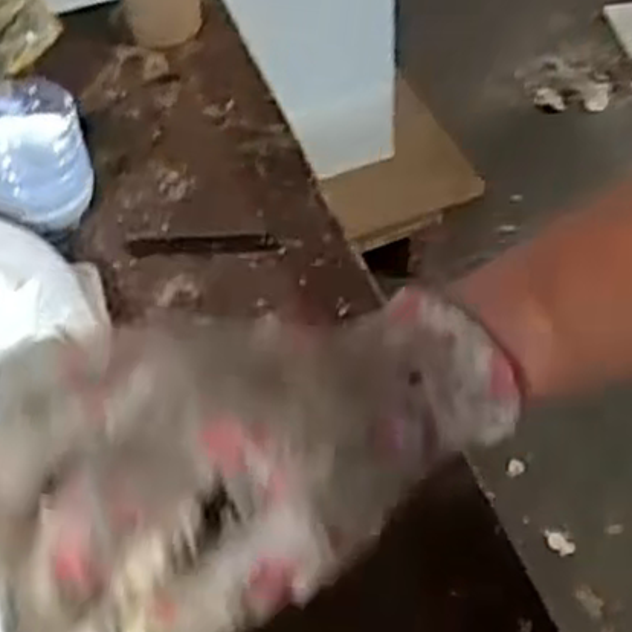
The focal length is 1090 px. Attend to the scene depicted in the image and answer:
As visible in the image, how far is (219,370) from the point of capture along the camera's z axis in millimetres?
286

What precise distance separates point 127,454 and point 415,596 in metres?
0.290

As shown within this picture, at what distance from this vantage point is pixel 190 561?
0.284 meters

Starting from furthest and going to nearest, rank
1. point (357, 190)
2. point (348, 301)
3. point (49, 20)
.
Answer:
1. point (357, 190)
2. point (49, 20)
3. point (348, 301)

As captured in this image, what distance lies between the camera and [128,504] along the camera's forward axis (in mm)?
261

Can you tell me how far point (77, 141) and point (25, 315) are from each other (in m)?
0.116

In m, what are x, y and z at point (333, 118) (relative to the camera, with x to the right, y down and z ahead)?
(0.023, -0.278, 1.593)

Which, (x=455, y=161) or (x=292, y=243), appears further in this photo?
(x=455, y=161)

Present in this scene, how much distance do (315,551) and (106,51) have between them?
62.3cm

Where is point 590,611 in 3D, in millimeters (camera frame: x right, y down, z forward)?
(348, 375, 1384)

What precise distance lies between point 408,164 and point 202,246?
3.215ft

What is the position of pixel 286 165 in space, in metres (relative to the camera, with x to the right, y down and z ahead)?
(-0.020, -0.099, 0.742)

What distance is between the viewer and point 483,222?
1.711 m

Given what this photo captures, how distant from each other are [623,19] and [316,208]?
55.58 inches

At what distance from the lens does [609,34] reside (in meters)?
1.929

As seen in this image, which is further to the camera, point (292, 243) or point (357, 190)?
point (357, 190)

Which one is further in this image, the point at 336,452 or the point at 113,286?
the point at 113,286

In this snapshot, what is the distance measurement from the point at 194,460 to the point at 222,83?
558 millimetres

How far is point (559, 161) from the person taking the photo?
1.776m

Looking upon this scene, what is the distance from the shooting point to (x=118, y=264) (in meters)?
0.691

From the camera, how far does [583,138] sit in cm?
181.7

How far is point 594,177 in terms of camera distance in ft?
5.945

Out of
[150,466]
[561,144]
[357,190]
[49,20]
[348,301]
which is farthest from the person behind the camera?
[561,144]
